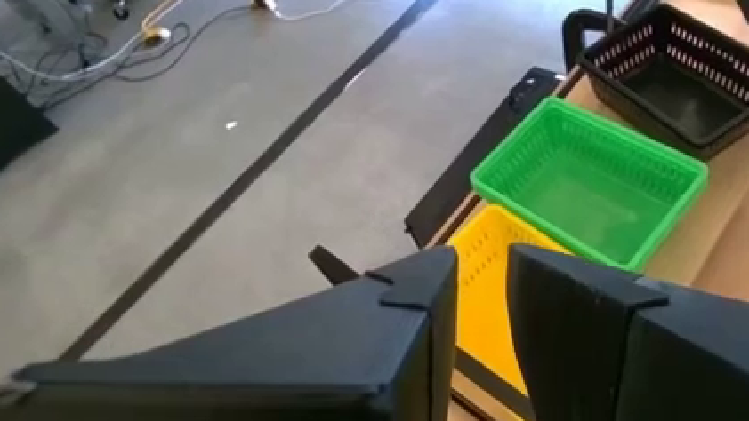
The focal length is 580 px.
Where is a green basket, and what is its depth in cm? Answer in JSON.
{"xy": [596, 183], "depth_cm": 53.0}
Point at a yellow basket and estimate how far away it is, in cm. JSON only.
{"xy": [495, 228], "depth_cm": 49.5}
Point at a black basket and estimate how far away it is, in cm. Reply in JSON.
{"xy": [684, 82], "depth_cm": 59.0}
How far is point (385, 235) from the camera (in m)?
1.59
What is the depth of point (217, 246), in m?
1.72
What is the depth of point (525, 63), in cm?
189.1
